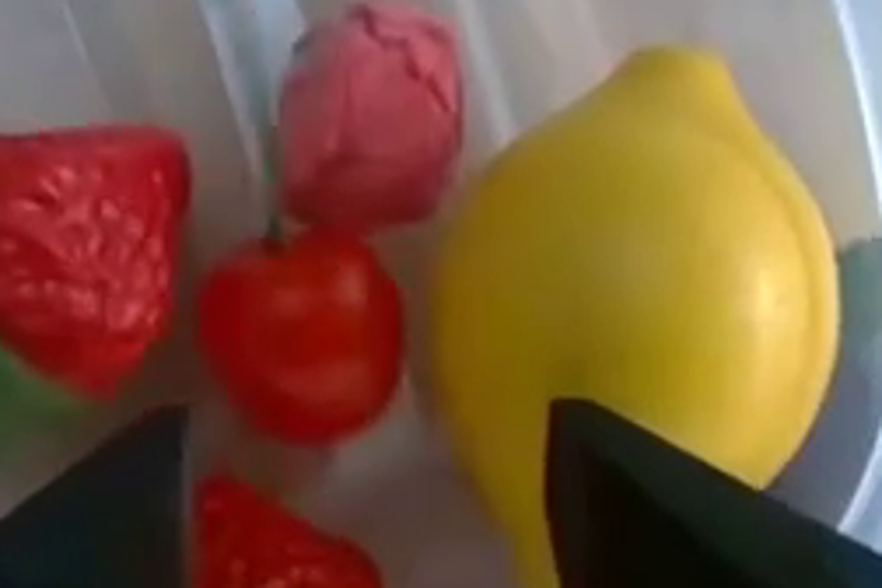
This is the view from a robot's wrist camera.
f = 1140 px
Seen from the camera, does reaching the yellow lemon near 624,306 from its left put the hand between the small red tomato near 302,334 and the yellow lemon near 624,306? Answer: yes
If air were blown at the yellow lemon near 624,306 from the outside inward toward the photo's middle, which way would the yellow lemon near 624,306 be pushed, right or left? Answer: left
